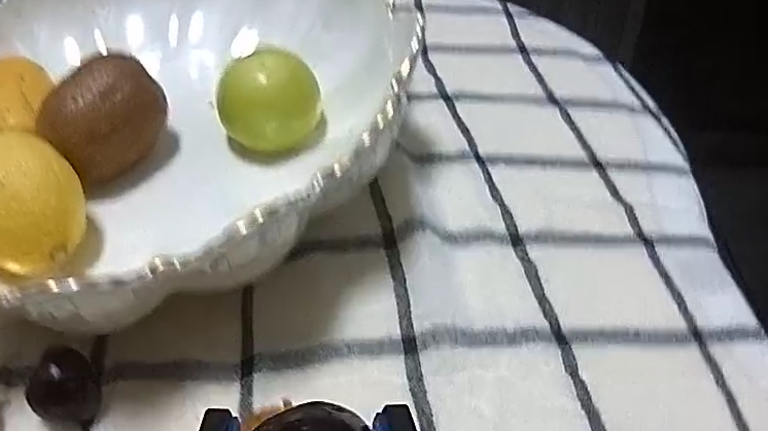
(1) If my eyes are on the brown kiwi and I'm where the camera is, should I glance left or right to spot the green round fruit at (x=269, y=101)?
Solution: Right.
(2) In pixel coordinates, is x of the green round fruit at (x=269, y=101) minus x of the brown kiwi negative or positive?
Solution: Positive.
